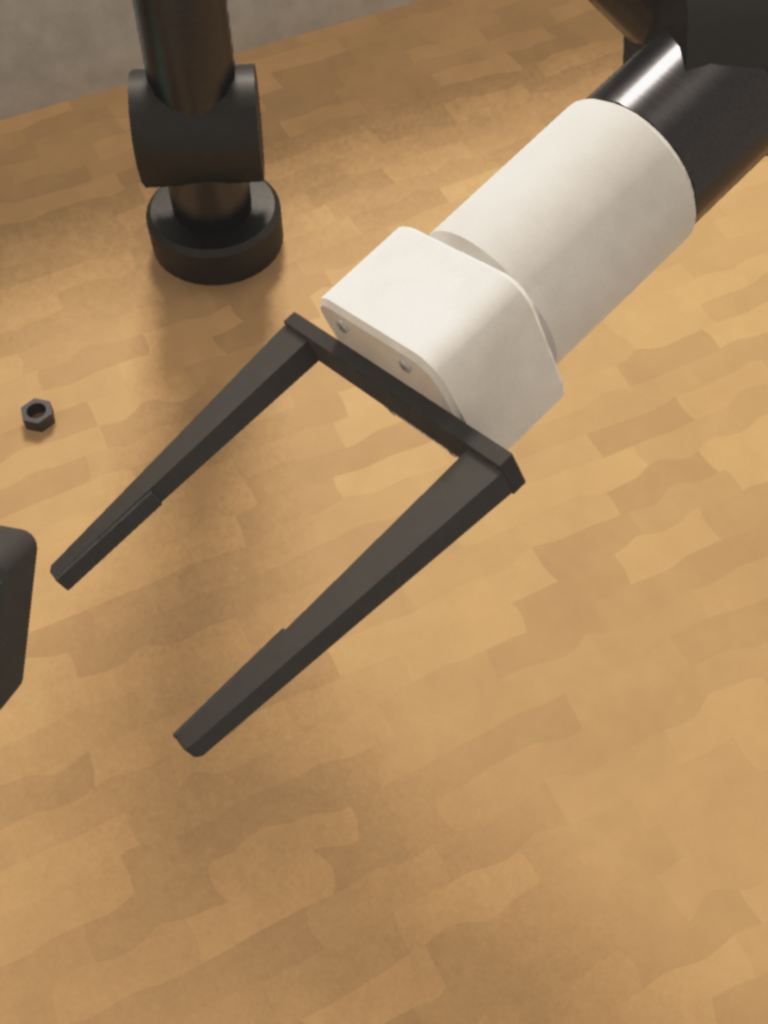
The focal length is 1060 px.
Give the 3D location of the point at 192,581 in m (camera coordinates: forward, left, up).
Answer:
(0.646, 0.117, -0.042)

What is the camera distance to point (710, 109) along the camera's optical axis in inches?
13.62

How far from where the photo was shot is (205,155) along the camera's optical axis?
2.282 feet

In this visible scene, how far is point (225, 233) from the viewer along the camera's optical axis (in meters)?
0.76

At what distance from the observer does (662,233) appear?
1.145 feet

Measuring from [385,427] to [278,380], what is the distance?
0.33 m

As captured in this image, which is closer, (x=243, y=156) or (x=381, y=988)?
(x=381, y=988)

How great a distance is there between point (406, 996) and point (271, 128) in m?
0.67

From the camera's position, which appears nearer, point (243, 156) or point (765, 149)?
point (765, 149)

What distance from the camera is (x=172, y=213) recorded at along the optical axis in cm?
77.3

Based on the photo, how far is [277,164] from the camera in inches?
33.68

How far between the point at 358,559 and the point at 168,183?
491mm

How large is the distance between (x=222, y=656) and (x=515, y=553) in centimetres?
18.9

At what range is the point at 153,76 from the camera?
0.67 metres

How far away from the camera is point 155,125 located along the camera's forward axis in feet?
2.24

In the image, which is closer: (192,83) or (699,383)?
(192,83)

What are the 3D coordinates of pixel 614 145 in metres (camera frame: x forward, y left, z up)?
(0.339, -0.074, 0.117)
